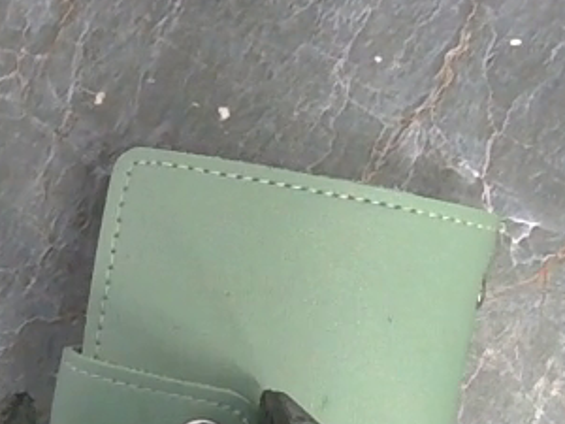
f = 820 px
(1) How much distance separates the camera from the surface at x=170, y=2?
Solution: From where the picture was taken, the surface at x=170, y=2 is about 17.2 cm away.
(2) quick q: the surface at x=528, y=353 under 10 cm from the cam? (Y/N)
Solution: N.
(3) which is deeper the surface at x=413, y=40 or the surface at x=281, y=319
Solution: Checking the surface at x=413, y=40 against the surface at x=281, y=319, the farther from the camera turns out to be the surface at x=413, y=40.
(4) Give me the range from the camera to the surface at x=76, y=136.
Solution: The camera sees the surface at x=76, y=136 at a depth of 16.8 cm.
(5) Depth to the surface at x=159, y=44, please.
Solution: The distance between the lens and the surface at x=159, y=44 is 17.1 cm.
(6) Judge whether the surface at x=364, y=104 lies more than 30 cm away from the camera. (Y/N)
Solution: N.
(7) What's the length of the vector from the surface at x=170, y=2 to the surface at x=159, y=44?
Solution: The 3D distance between the surface at x=170, y=2 and the surface at x=159, y=44 comes to 0.9 cm.
